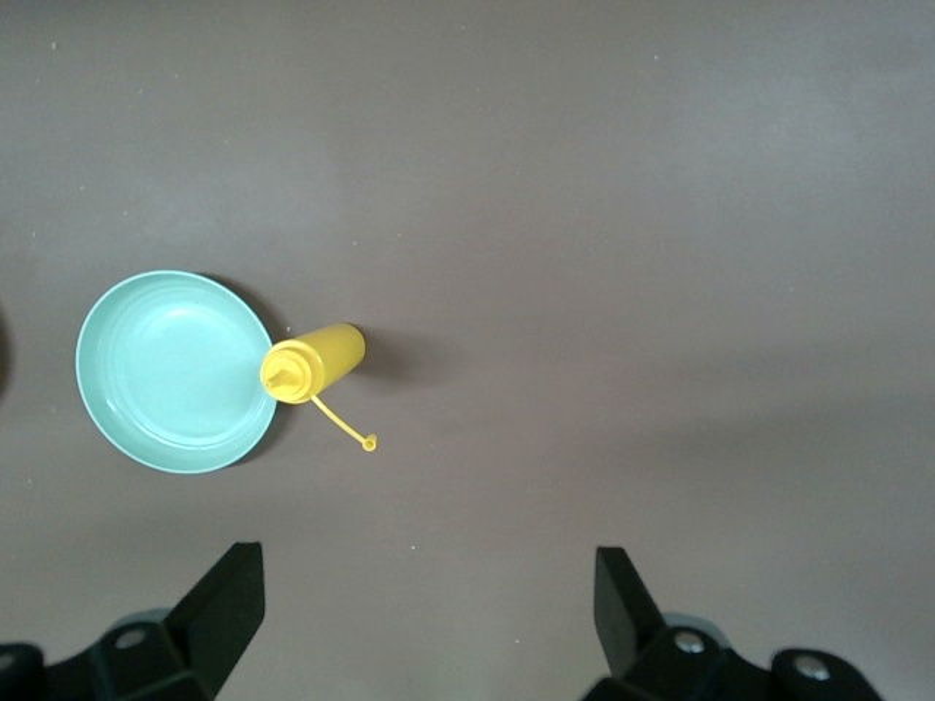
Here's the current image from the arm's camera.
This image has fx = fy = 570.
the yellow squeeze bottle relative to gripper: Left 0.106 m, up 0.023 m, forward 0.242 m.
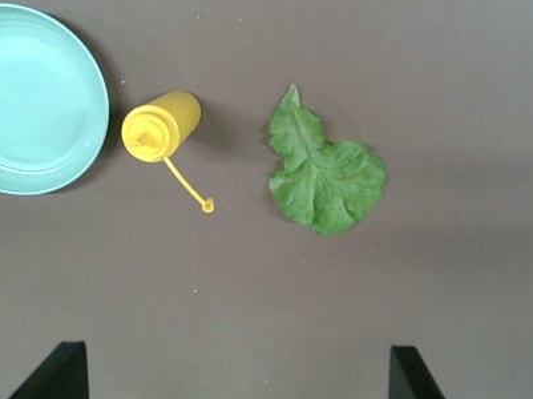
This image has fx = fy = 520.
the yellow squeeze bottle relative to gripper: Left 0.081 m, up 0.065 m, forward 0.253 m.
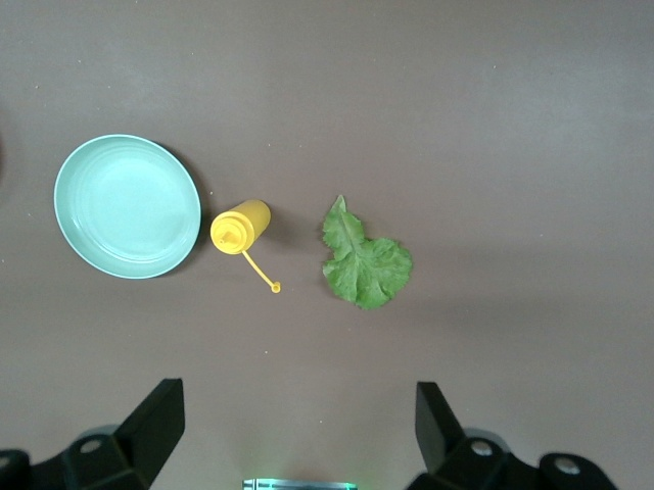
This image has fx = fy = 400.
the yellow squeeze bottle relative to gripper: Left 0.082 m, up 0.051 m, forward 0.257 m.
